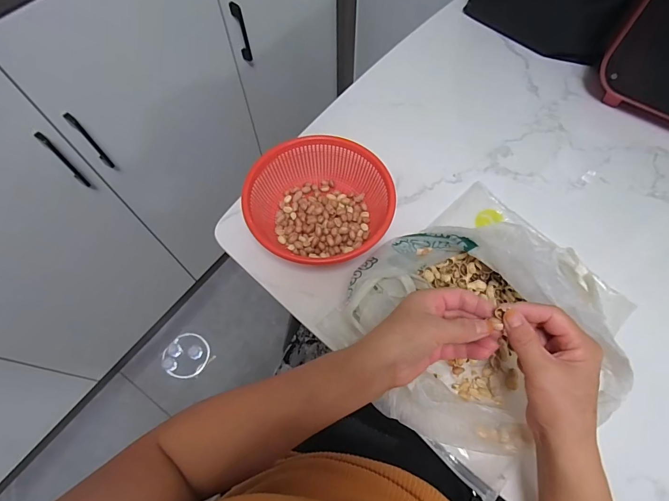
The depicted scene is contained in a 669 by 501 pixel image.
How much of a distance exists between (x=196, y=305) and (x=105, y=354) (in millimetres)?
278

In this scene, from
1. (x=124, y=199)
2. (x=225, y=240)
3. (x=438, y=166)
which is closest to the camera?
(x=225, y=240)

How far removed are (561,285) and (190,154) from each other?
84.4 centimetres

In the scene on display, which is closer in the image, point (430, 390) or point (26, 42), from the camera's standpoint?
point (430, 390)

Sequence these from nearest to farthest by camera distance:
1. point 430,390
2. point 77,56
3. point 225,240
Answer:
point 430,390 → point 225,240 → point 77,56

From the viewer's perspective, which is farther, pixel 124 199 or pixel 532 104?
pixel 124 199

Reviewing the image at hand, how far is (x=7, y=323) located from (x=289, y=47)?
38.01 inches

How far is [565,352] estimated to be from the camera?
287 mm

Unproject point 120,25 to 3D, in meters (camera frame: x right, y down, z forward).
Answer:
(-0.342, -0.360, 0.627)

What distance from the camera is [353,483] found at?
1.045ft

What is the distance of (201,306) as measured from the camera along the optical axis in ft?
3.950

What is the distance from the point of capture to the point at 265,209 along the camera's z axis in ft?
1.593

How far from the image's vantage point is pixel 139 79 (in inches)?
27.40

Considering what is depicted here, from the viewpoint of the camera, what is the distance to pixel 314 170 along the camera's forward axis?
0.514m

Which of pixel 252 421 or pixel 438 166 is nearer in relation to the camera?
pixel 252 421

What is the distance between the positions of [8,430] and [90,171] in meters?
0.734

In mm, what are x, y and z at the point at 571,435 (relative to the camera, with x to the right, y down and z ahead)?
(183, 143, 265)

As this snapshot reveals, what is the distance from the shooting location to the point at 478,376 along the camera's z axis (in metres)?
0.390

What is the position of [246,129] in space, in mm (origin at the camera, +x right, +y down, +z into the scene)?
(-228, -316, 996)

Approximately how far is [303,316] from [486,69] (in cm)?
52.7

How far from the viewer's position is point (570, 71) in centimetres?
62.6

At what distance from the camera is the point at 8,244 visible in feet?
2.819

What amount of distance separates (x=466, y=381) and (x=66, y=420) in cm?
113.8
